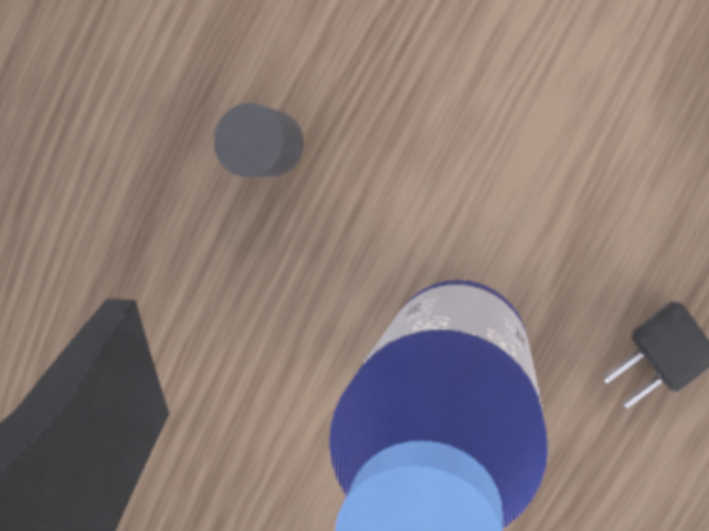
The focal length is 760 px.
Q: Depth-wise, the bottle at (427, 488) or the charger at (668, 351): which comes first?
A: the bottle
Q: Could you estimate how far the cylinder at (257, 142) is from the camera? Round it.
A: about 0.26 metres
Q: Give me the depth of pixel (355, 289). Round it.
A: about 0.29 metres
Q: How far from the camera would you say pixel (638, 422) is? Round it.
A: about 0.28 metres
